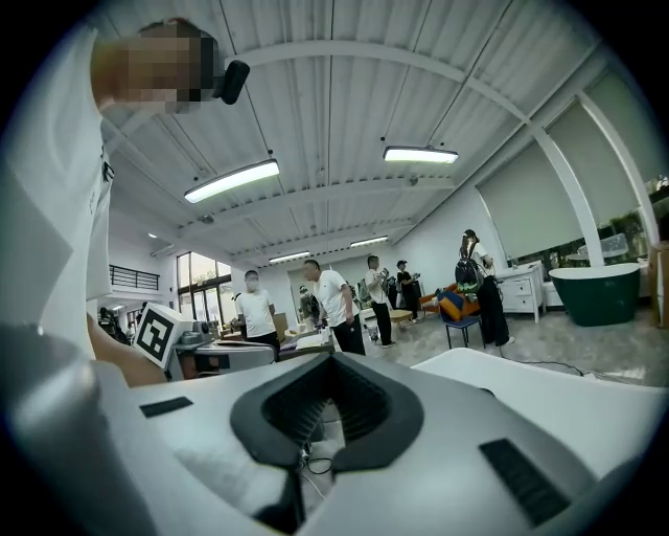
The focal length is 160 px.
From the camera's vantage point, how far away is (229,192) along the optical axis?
1.847 meters

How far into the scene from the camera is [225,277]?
4.814 m

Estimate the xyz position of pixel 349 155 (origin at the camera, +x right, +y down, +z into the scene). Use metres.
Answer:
(0.193, -1.554, 1.805)

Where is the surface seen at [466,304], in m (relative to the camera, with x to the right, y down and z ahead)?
(2.526, 0.597, 2.487)

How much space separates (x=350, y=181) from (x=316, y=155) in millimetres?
803

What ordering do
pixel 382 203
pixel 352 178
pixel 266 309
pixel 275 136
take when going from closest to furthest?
pixel 275 136 → pixel 266 309 → pixel 352 178 → pixel 382 203

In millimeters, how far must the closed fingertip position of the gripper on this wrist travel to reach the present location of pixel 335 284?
1639

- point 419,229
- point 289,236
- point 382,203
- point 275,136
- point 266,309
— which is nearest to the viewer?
point 275,136

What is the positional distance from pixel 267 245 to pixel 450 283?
4.947 meters

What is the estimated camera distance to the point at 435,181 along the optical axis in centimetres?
248.3

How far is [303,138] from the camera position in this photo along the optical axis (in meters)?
1.425

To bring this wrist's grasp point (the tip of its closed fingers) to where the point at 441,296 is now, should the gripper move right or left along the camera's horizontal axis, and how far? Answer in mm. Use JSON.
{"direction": "right", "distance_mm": 1479}

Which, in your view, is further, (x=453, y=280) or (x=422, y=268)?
(x=422, y=268)

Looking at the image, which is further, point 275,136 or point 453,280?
point 453,280

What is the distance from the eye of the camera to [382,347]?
2704mm

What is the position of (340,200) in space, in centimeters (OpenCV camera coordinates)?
(9.9, -137.6, 284.1)

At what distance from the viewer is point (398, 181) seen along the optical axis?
7.879ft

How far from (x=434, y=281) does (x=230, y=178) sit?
201.34 inches

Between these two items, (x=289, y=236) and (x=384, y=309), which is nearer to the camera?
(x=384, y=309)

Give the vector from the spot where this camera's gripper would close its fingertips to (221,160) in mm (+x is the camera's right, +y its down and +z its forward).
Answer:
(-1282, -1323, 1225)

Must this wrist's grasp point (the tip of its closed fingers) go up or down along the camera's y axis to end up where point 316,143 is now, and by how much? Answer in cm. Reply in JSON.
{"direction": "up", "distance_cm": 155.3}

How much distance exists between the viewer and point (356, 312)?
178.3 centimetres

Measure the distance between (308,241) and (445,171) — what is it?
350.9cm

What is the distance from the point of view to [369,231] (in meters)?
4.256

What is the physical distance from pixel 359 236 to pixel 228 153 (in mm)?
3499

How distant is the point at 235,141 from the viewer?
3.916 feet

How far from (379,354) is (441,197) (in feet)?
11.731
